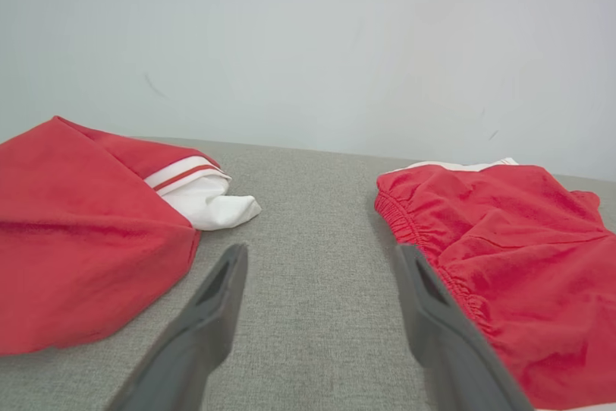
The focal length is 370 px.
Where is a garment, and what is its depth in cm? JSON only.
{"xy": [45, 234], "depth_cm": 19.4}
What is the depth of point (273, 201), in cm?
33.0
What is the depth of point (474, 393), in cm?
6.4
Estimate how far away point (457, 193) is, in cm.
34.1
